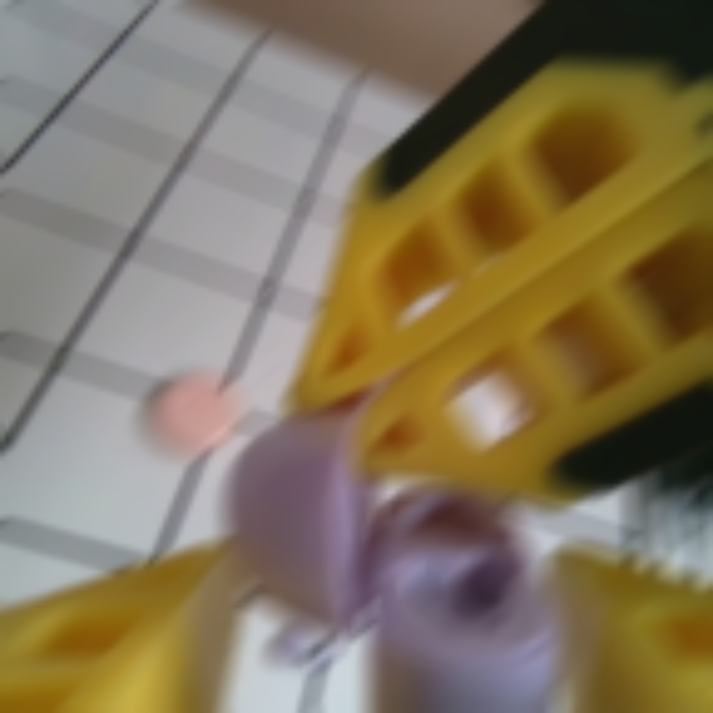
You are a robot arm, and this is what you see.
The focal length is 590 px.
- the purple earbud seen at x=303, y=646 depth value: 0.316 m.
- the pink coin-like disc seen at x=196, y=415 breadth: 0.051 m.
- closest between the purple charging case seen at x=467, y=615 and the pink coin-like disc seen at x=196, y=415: The purple charging case.
